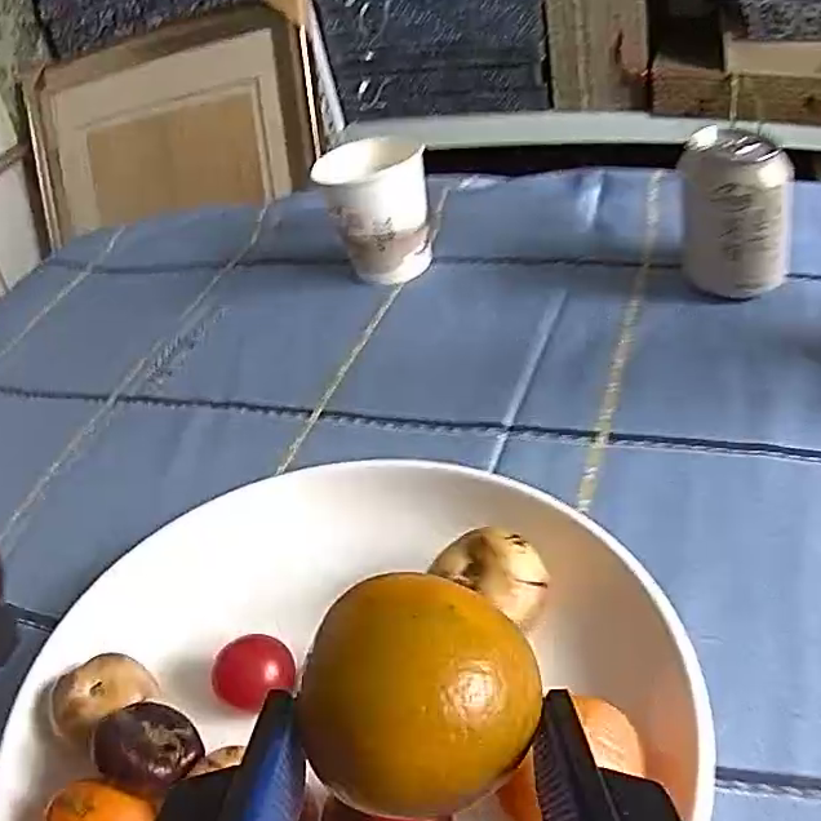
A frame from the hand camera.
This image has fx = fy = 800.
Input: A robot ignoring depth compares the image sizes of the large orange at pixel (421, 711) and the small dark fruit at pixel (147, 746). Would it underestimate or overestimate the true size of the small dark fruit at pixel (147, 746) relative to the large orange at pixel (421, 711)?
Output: underestimate
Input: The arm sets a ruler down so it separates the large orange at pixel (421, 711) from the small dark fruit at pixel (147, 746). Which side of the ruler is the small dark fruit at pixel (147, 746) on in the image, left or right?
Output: left
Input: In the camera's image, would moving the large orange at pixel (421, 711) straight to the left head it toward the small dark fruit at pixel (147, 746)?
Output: yes
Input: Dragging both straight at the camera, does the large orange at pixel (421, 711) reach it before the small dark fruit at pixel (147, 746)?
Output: yes
